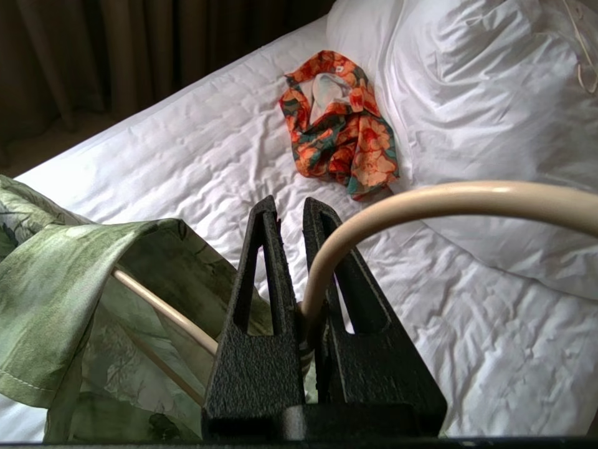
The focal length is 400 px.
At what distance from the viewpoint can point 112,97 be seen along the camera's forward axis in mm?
1717

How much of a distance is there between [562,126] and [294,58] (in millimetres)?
707

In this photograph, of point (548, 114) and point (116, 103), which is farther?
point (116, 103)

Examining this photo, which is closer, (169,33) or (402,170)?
(402,170)

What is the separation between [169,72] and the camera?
1756 mm

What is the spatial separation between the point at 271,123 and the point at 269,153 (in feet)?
0.332

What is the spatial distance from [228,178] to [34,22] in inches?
45.18

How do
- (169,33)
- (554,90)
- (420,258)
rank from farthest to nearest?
(169,33) → (420,258) → (554,90)

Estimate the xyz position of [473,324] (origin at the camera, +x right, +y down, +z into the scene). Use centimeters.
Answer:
(36.2, 20.9, 87.1)

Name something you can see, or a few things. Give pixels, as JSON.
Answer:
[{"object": "hanger", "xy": [484, 197]}, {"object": "shirt", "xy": [49, 286]}]

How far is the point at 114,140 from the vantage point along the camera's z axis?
91.2 cm

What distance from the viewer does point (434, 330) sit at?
0.843 meters

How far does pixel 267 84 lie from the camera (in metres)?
1.112

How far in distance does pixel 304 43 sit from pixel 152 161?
2.081 feet

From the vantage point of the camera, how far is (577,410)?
0.823 meters

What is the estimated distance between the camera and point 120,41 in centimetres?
149.7

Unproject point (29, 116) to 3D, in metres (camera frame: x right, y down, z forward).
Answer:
(-1.195, -0.480, 1.668)

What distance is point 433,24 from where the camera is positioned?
0.872 m
